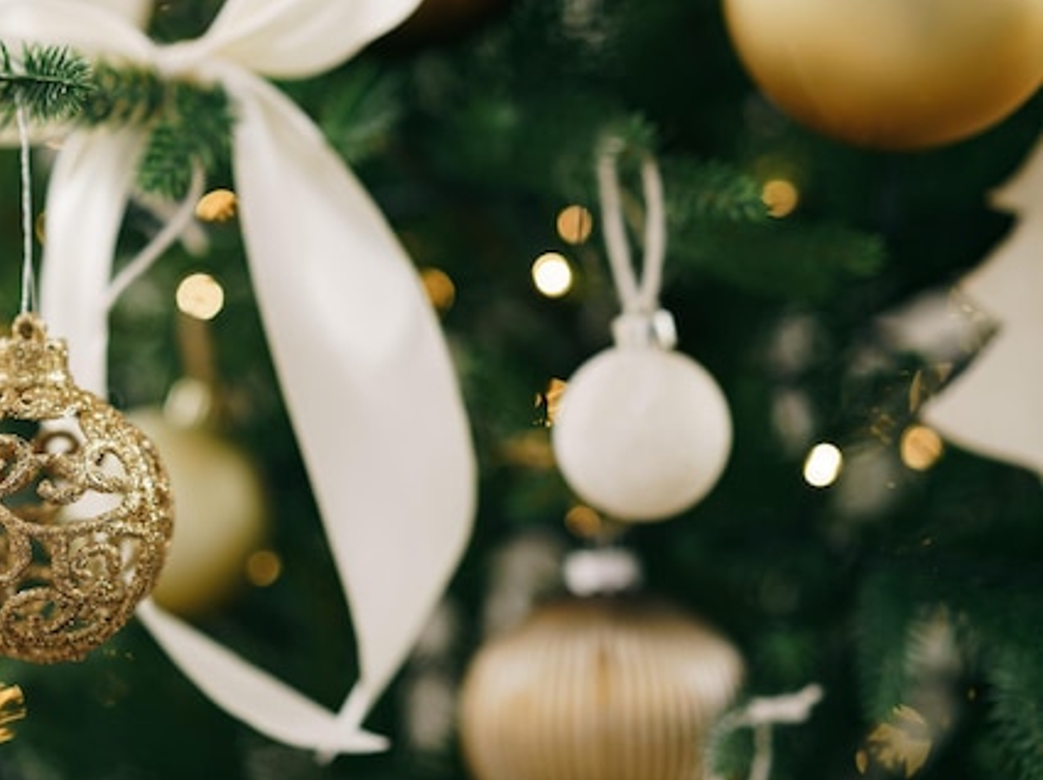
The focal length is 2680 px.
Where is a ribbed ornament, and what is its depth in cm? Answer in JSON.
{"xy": [597, 719], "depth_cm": 69.9}
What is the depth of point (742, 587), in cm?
79.2
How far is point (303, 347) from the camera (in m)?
0.660
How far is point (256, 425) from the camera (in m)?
0.832
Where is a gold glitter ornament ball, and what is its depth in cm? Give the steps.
Position in the image: (33, 508)
Edge pixels: (23, 315), (42, 661)
Size in the image = √((42 − 23)² + (661 − 315)²) = 347 px
Physical size ≈ 7.6 cm
Depth = focal length × physical size ÷ size in the image = 2680 × 7.6 ÷ 347 = 58.7 cm
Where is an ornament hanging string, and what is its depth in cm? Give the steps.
Position in the image: (622, 256)
Edge pixels: (619, 141), (649, 339)
Size in the image = √((649 − 619)² + (339 − 141)²) = 200 px
Physical size ≈ 5.0 cm
Depth = focal length × physical size ÷ size in the image = 2680 × 5.0 ÷ 200 = 67.0 cm
